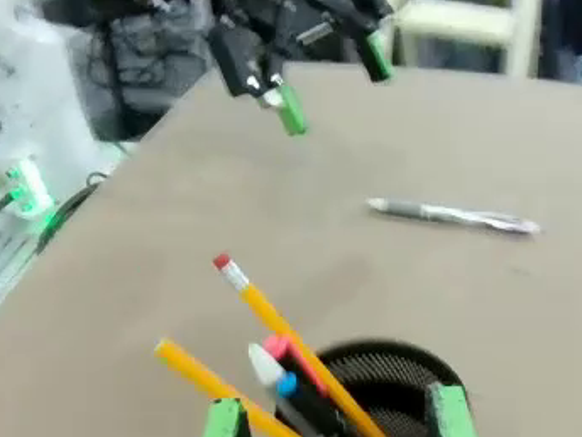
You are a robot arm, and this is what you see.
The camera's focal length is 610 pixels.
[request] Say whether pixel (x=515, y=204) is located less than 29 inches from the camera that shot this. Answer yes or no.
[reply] yes
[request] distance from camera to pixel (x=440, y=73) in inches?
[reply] about 28.8 inches
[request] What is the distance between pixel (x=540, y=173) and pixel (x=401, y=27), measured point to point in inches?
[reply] about 45.1 inches
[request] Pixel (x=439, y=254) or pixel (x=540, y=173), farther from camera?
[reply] pixel (x=540, y=173)
